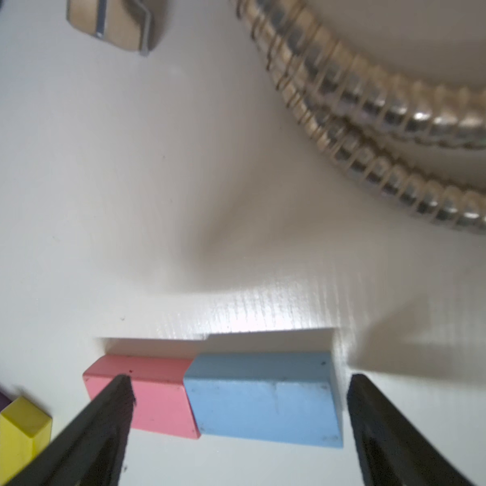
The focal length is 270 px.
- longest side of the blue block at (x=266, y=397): 58 millimeters
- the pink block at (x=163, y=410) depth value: 121 millimeters
